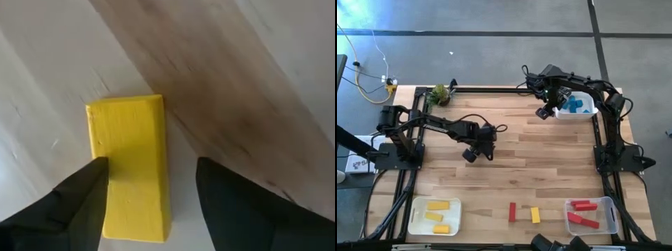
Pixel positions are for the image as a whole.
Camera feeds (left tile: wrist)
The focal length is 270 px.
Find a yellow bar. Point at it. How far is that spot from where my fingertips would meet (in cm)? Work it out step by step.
Where the fingertips would meet: pixel (156, 171), depth ≈ 11.0 cm
Yellow bar: pixel (130, 167), depth ≈ 10.8 cm
Ahead = object depth − fingertip depth = 10.8 − 11.0 = -0.2 cm
Right of the fingertips ≈ -1.1 cm
Down from the fingertips ≈ -0.2 cm
Distance = √(ahead² + right² + down²) = √((-0.2)² + (-1.1)² + (-0.2)²) = 1.1 cm
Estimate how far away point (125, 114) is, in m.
0.106
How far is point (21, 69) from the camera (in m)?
0.131
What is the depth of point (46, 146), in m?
0.137
